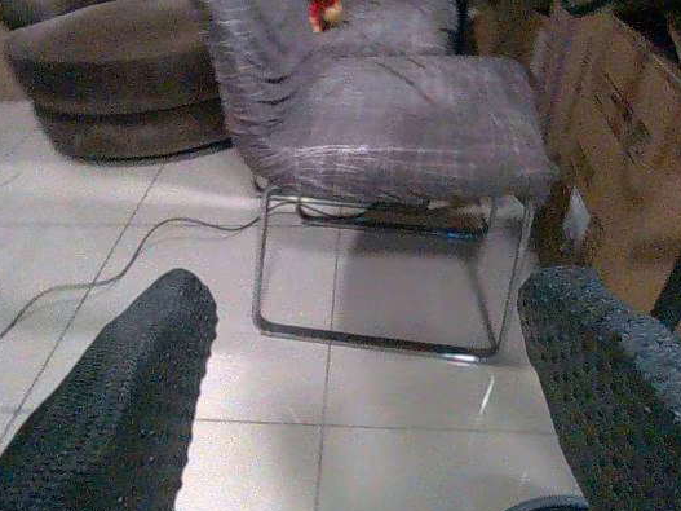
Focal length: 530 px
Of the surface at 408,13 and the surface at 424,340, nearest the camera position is the surface at 424,340.
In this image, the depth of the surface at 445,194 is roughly 74.7 centimetres.
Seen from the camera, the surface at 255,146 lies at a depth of 77.0 centimetres.
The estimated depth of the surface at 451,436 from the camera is 88.4 centimetres.
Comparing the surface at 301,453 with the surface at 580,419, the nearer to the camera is the surface at 580,419.
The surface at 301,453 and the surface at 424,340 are 32.6 centimetres apart.
